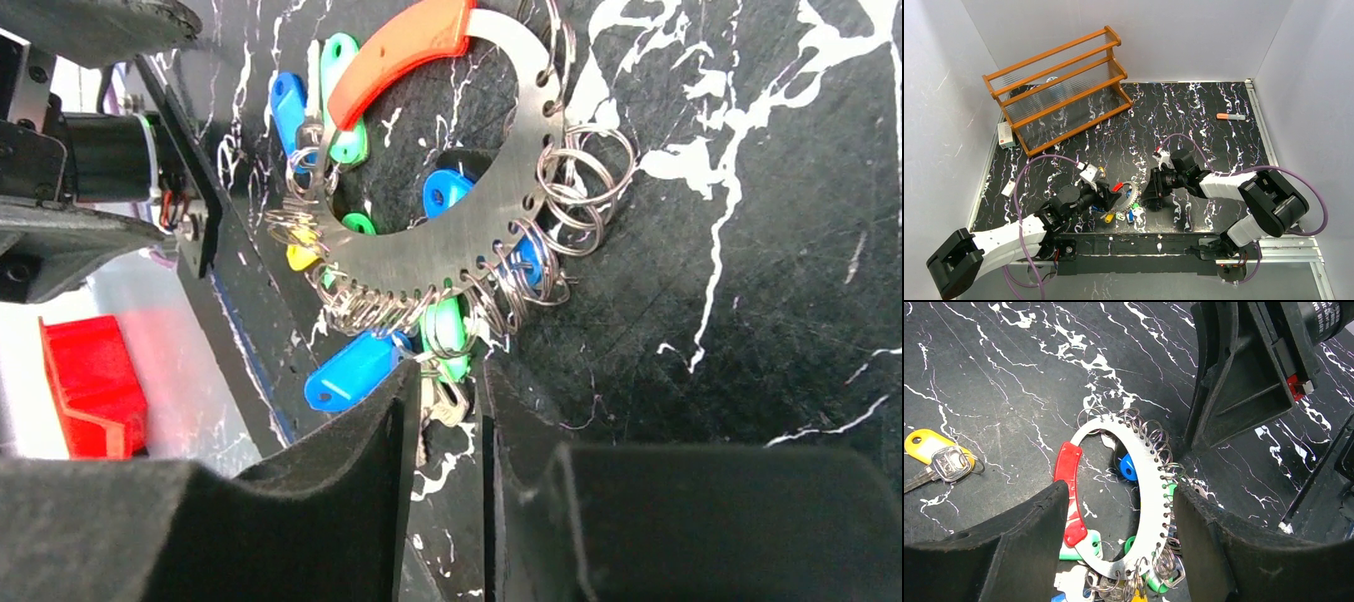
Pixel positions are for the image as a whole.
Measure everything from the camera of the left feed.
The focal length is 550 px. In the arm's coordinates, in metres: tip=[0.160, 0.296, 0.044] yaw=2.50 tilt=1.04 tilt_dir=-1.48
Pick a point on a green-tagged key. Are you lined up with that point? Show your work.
Green-tagged key: at (445, 329)
Spot straight below the gripper: (518, 352)
Error right in the image ≈ -0.030 m
Error up in the image ≈ 0.003 m
Image right, in the arm's axes = (cos(yaw), sin(yaw)) = (cos(2.50), sin(2.50)) = (-0.801, 0.598)
Image up, in the arm's axes = (-sin(yaw), cos(yaw)) = (-0.598, -0.801)
Move = error right × image right + error up × image up = -0.030 × (-0.801, 0.598) + 0.003 × (-0.598, -0.801) = (0.022, -0.020) m
New position = tip + move = (0.160, 0.296) + (0.022, -0.020) = (0.182, 0.276) m
Length of the move = √(0.022² + (-0.020)²) = 0.030 m
Lined up (within 0.02 m)? 0.030 ≥ 0.02, so no
